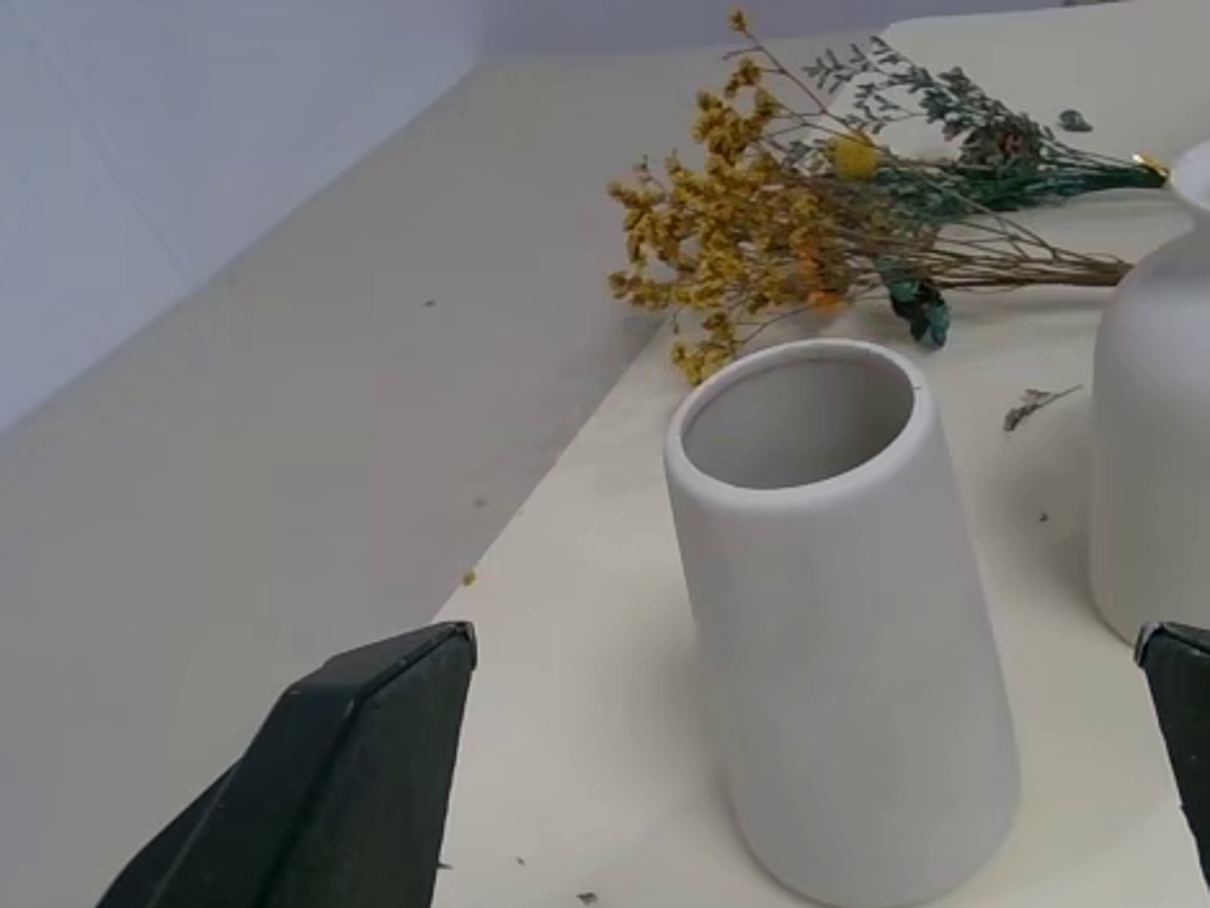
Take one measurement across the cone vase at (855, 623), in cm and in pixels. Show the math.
Actual size: about 6.5 cm
Opposite edges: (701, 653), (985, 599)
Size in pixels = sqrt((985 - 701)^2 + (653 - 599)^2) = 289 px
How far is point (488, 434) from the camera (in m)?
0.476
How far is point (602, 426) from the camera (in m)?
0.458
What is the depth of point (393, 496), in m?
0.457
